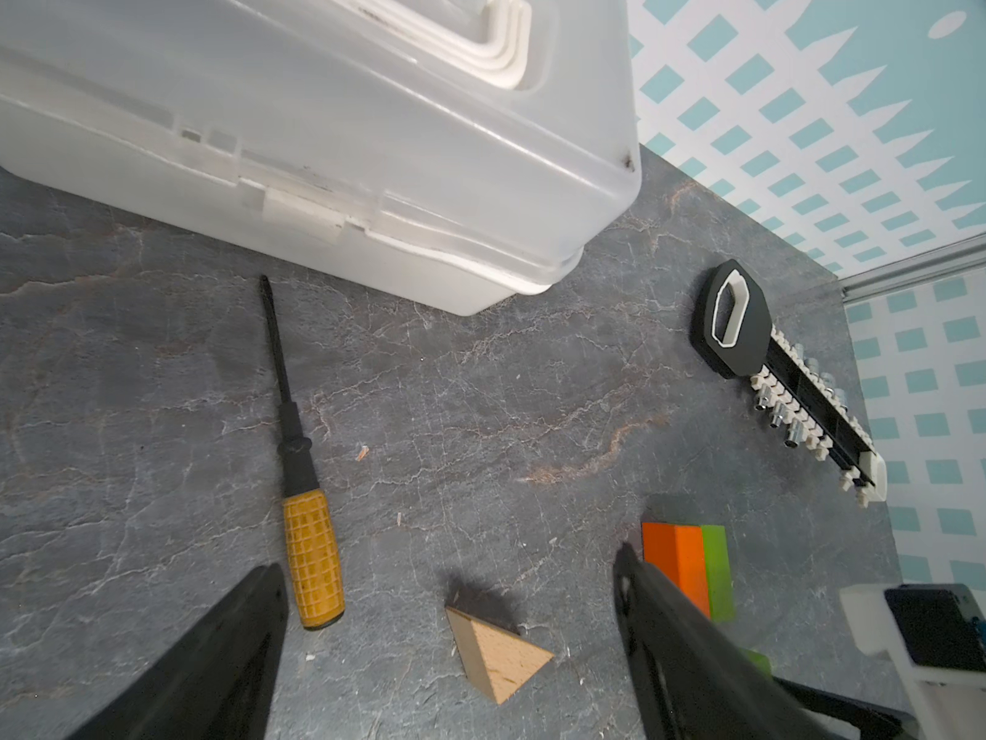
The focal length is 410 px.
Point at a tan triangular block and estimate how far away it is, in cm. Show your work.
Position in the image: (495, 646)
Endpoints: (471, 683), (502, 628)
Size in the image = √((502 - 471)² + (683 - 628)²) = 63 px
Actual size ≈ 3.4 cm
Depth = focal length · actual size / size in the image = 410 · 3.4 / 63 = 22.1 cm
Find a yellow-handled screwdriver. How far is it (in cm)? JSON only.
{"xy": [306, 550], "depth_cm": 18.4}
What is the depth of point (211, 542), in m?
0.185
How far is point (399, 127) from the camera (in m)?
0.140
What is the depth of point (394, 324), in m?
0.253
